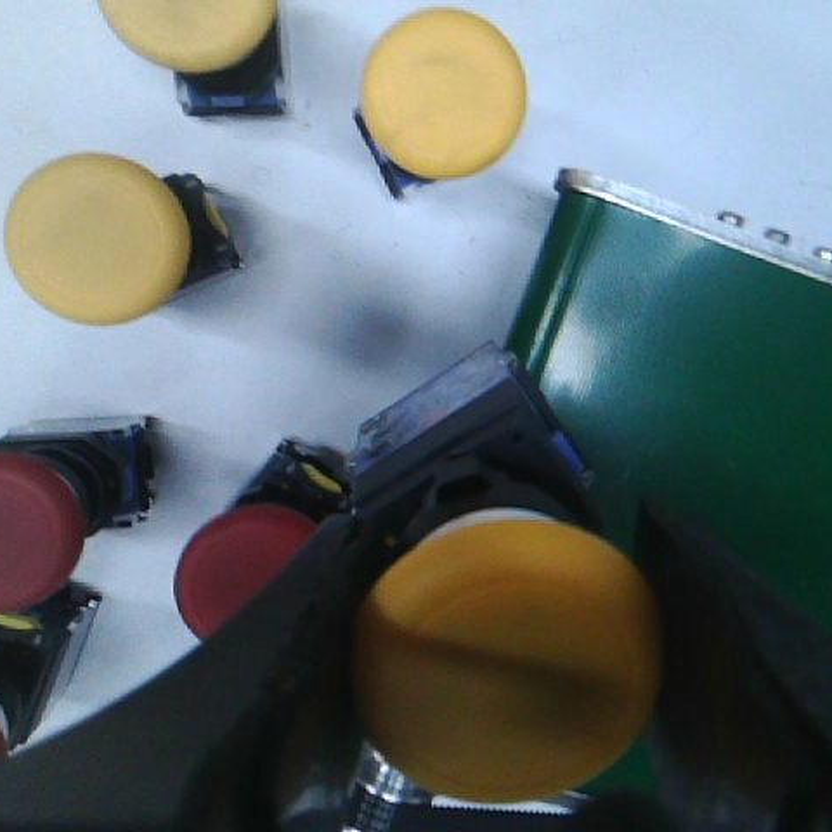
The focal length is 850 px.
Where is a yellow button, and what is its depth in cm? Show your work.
Pixel: (442, 96)
Edge pixels: (385, 34), (502, 151)
Size in pixels = sqrt((502 - 385)**2 + (151 - 34)**2) = 165 px
Real size ~ 3.7 cm
Depth = focal length * real size / size in pixels = 850 * 3.7 / 165 = 19.1 cm
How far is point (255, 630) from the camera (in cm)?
8.7
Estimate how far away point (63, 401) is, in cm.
26.5
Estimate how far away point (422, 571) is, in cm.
10.1
